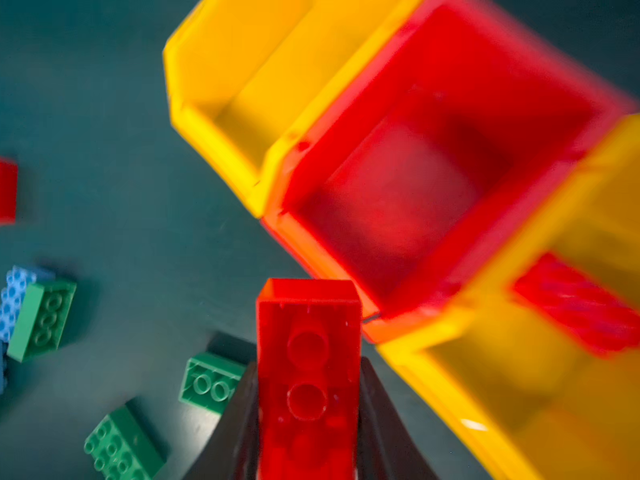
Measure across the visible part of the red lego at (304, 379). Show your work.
Physical size ≈ 2.8 cm
Edge pixels: (258, 379), (359, 379)
Size in pixels = 359 - 258 = 101 px
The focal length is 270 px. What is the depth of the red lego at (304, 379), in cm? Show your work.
Distance from the camera = focal length * physical size / size in pixels = 270 * 2.8 / 101 = 7.5 cm
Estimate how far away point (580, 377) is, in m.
0.181
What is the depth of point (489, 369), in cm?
19.6
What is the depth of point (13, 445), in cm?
27.0
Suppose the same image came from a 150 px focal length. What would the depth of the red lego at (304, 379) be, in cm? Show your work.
Distance from the camera = focal length * physical size / size in pixels = 150 * 2.8 / 101 = 4.2 cm
